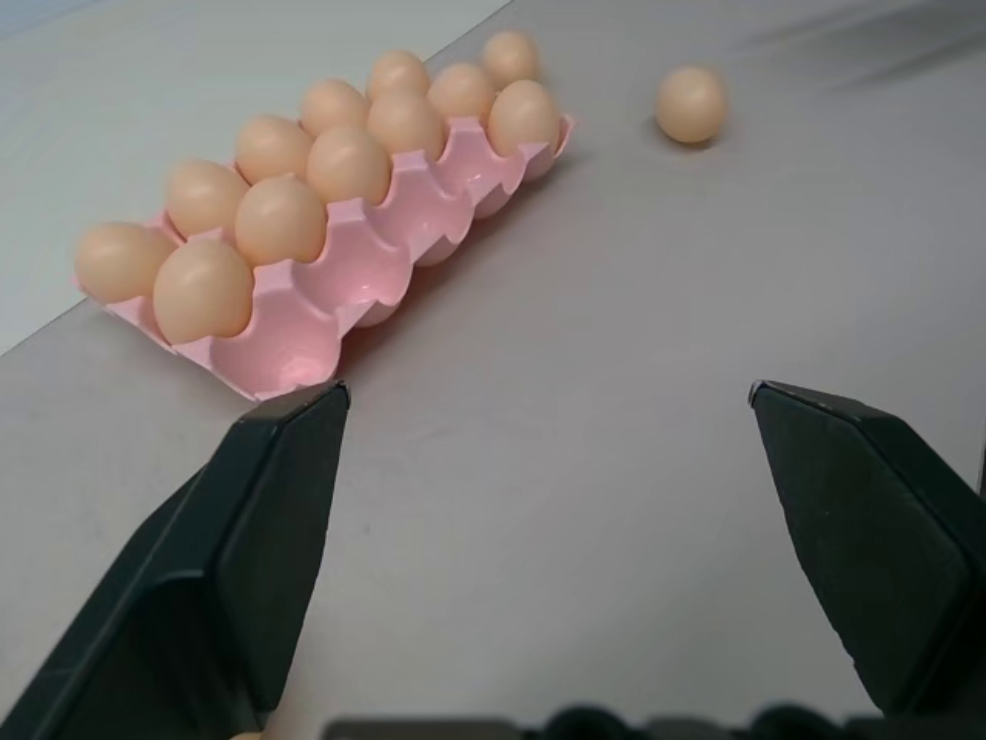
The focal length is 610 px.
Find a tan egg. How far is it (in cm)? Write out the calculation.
Position in the image: (120, 258)
Edges: (98, 301), (137, 226)
Size in pixels = sqrt((137 - 98)^2 + (301 - 226)^2) = 85 px
Actual size: about 3.8 cm
Distance from the camera = focal length * actual size / size in pixels = 610 * 3.8 / 85 = 27.3 cm
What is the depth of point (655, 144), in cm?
35.8
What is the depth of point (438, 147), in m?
0.320
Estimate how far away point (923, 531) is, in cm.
6.4
